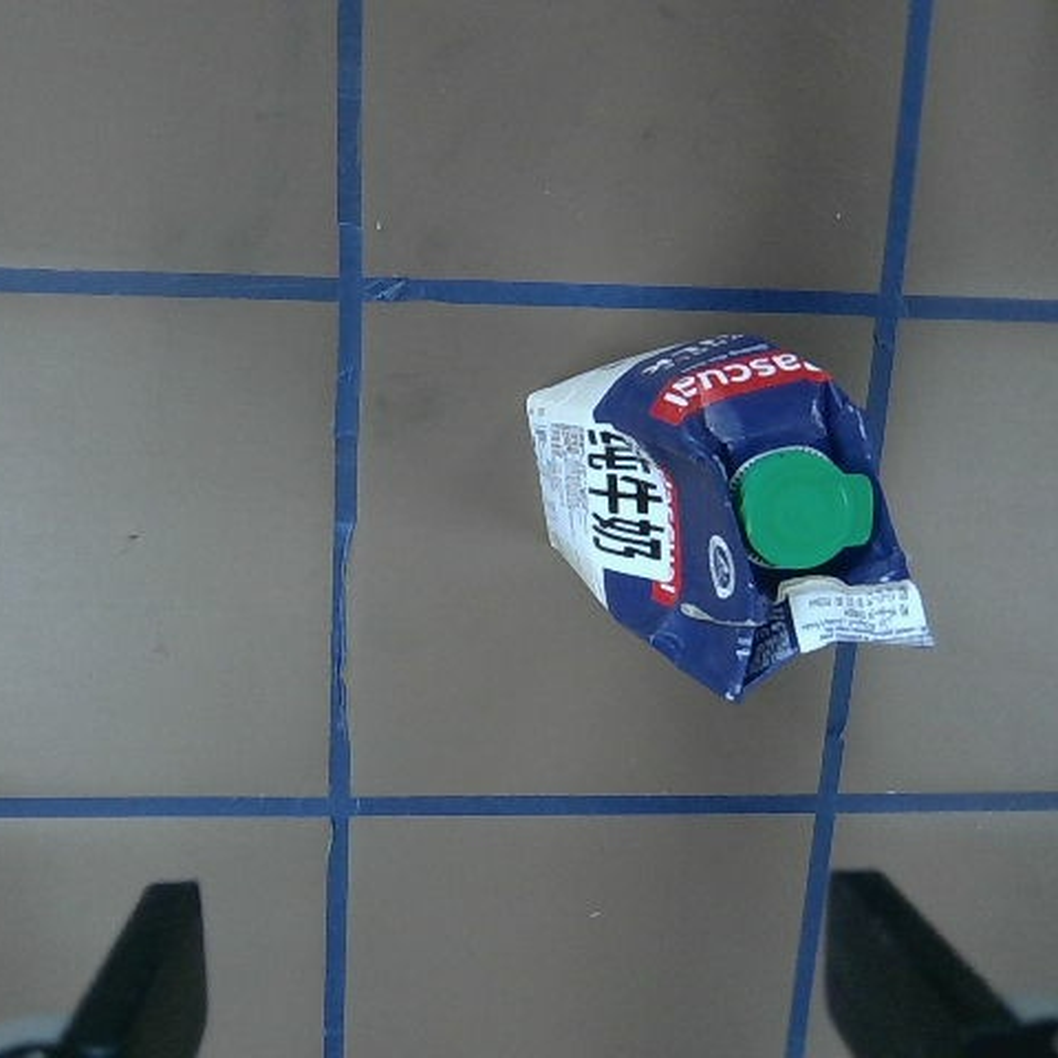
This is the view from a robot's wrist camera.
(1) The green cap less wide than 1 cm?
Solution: No
